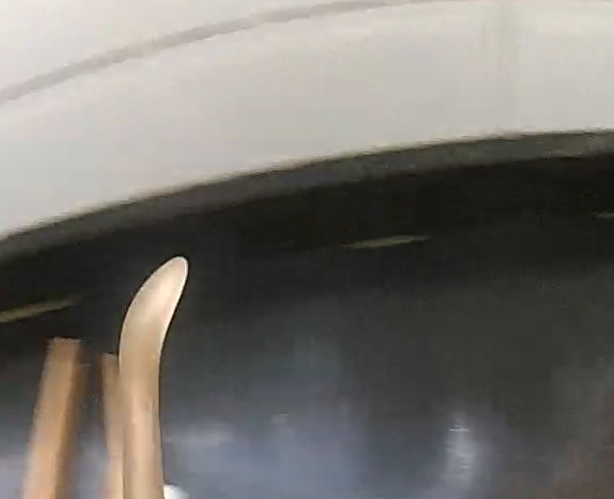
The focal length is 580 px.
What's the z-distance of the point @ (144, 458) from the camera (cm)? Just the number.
11.5

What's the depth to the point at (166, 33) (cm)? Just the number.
19.5

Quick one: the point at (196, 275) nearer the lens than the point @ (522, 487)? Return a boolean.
False

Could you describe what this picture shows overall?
A pale, curved band sweeps across the top, with a dark, slightly shiny surface below it. At the lower left, a tan piece with a rounded, bent tip stands beside brown, straight-edged pieces. The view is rather blurry, with a few soft reflections on the dark area.

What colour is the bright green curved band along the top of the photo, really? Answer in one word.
White

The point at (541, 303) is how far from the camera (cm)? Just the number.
22.0

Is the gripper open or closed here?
I can't tell whether the gripper is open or closed, because no part of the photo is clearly its jaws.

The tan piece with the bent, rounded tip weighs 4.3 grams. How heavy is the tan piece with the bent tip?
4.3 grams

